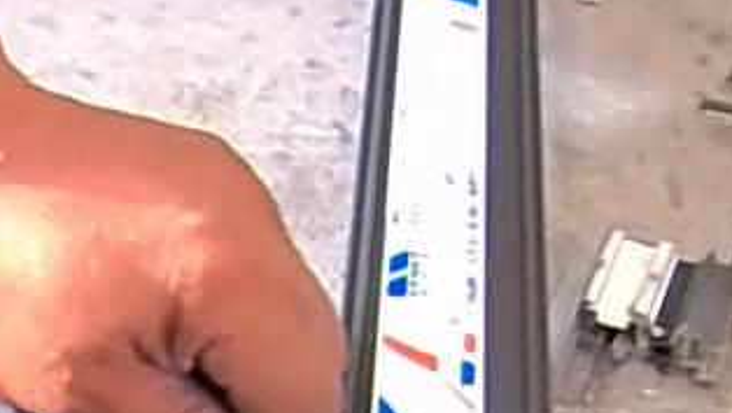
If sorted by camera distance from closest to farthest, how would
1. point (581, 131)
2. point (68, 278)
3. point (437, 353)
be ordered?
point (68, 278) → point (437, 353) → point (581, 131)

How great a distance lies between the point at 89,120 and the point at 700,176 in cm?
29.1

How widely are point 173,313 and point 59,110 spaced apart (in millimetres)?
71

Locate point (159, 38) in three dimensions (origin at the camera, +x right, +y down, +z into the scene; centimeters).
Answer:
(-10.3, -8.4, 69.3)

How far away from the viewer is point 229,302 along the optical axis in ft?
1.066

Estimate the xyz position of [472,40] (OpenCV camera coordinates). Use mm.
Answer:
(37, -57, 477)

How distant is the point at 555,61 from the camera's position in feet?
2.061

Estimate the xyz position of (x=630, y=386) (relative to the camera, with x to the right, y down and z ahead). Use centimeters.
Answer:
(9.4, 6.4, 49.1)

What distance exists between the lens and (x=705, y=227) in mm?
547

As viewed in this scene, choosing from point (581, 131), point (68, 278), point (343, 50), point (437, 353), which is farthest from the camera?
point (343, 50)

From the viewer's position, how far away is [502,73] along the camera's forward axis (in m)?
0.600

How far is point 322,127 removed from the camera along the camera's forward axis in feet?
2.051

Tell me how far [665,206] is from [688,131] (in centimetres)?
4.0

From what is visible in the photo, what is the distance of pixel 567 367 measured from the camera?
0.499m

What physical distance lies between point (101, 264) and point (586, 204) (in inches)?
11.34

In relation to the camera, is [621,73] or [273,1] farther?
[273,1]

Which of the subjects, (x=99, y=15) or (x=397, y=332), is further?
(x=99, y=15)

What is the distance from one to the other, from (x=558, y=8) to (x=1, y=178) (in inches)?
15.90

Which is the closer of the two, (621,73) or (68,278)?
(68,278)

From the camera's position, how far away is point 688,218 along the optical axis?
21.55 inches

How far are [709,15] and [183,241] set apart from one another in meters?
0.390

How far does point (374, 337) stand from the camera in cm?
38.2

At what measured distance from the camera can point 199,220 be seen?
12.95 inches
